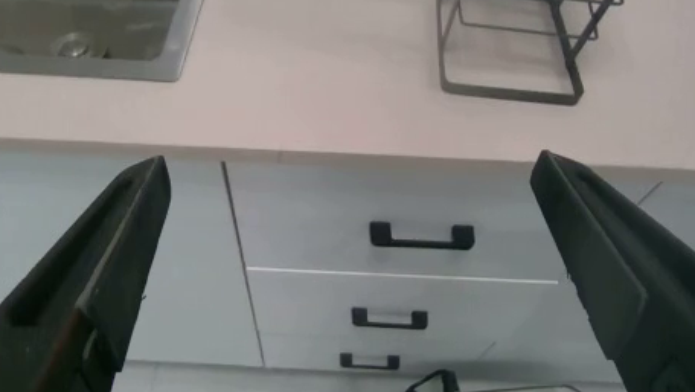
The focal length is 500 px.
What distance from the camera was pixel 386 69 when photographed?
44.0 centimetres

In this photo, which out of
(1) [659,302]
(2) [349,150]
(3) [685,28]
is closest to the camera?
(1) [659,302]

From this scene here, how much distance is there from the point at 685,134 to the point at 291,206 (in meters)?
0.341

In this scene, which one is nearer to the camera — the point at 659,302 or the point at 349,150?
the point at 659,302

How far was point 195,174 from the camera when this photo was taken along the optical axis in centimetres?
42.9

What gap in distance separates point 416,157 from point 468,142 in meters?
0.045

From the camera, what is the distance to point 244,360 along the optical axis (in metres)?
0.889

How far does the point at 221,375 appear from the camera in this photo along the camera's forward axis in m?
0.985

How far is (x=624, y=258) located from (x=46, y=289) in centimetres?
10.3

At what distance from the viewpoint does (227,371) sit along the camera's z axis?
0.991m

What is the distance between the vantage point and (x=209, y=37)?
1.468 ft

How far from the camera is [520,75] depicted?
1.471ft

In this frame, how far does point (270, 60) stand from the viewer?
43.4 centimetres

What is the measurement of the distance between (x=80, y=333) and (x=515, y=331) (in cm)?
74.8

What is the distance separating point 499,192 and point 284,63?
0.726 ft

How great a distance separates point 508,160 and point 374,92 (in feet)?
0.400

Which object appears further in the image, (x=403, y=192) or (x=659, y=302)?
(x=403, y=192)

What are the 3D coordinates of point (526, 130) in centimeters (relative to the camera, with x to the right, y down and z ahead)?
(14.3, -5.3, 40.9)

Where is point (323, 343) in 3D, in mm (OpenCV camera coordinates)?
(-41, 238, 803)

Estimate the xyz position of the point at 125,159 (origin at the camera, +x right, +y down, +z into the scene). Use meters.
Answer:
(-0.192, -0.032, 0.414)

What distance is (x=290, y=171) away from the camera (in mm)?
421

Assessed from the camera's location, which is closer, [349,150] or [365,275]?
[349,150]

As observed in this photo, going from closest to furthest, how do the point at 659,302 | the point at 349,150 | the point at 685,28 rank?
the point at 659,302 → the point at 349,150 → the point at 685,28
